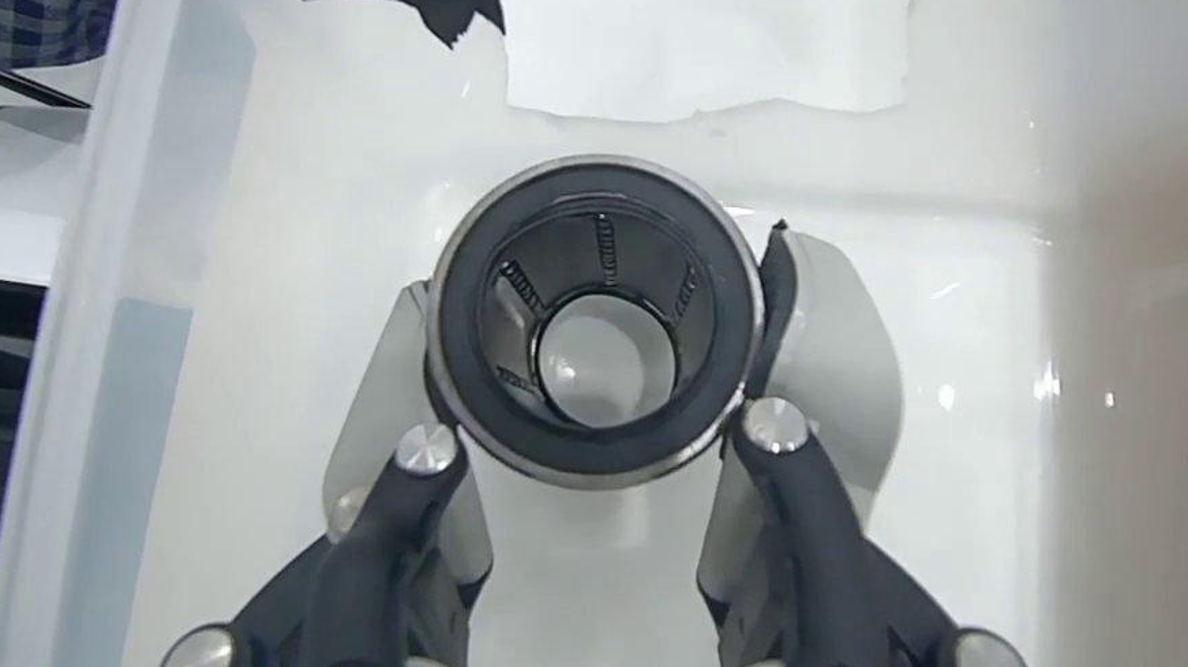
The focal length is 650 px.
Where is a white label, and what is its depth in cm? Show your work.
Pixel: (716, 30)
Opposite edges: (506, 23), (909, 47)
Size in the image = sqrt((909 - 506)**2 + (47 - 23)**2) = 404 px
Actual size ~ 7.1 cm
Depth = focal length * actual size / size in the image = 650 * 7.1 / 404 = 11.4 cm
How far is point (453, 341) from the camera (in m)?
0.104
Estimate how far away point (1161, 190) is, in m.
0.135
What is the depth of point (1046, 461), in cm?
16.1
